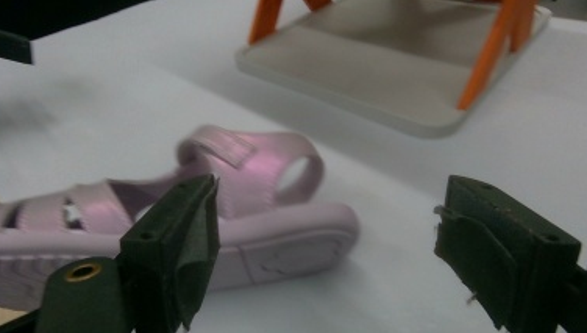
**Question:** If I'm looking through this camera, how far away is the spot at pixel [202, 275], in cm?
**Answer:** 8.4

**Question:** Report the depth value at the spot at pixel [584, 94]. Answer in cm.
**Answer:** 26.2

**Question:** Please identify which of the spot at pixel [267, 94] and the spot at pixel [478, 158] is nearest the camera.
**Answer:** spot at pixel [478, 158]

